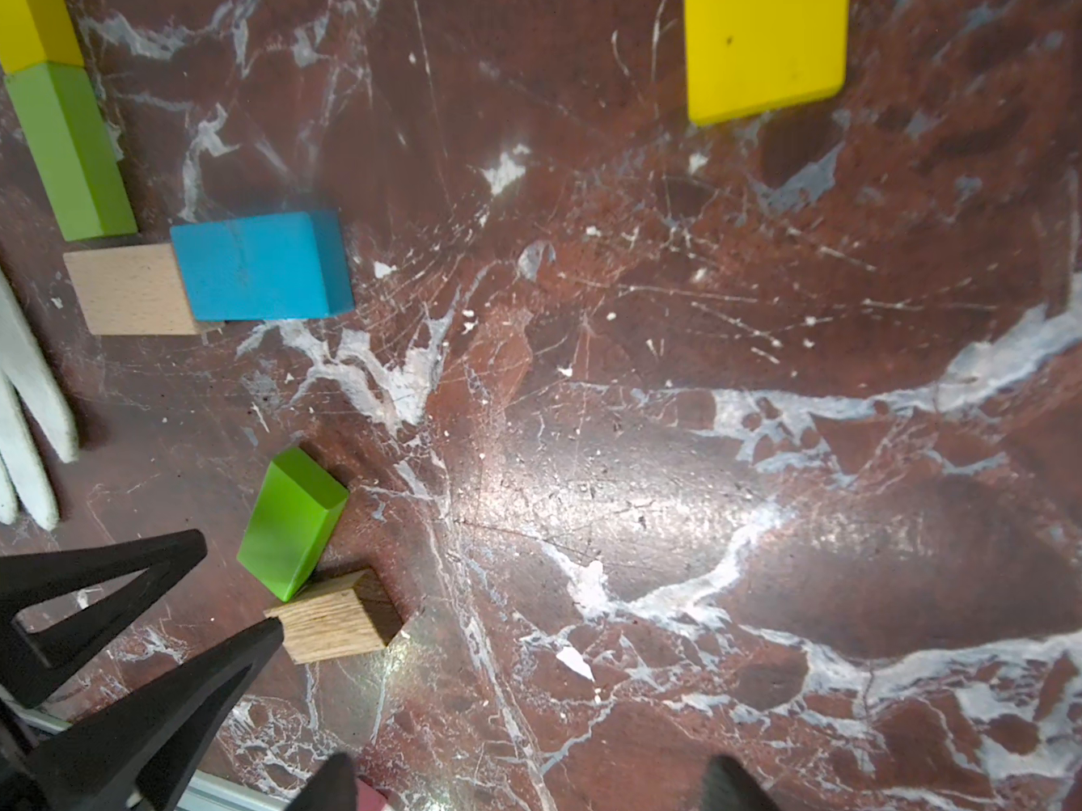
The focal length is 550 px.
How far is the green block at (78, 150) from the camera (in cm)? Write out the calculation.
Actual size ≈ 2.8 cm
Edge pixels: (37, 166), (109, 139)
Size in pixels = √((109 - 37)² + (166 - 139)²) = 77 px
Depth = focal length · actual size / size in pixels = 550 · 2.8 / 77 = 20.0 cm
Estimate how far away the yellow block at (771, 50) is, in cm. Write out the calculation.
Actual size ≈ 3.1 cm
Edge pixels: (686, 50), (845, 50)
Size in pixels = 845 - 686 = 159 px
Depth = focal length · actual size / size in pixels = 550 · 3.1 / 159 = 10.7 cm
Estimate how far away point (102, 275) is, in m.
0.203
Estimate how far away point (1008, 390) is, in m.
0.131
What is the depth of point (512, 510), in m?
0.196
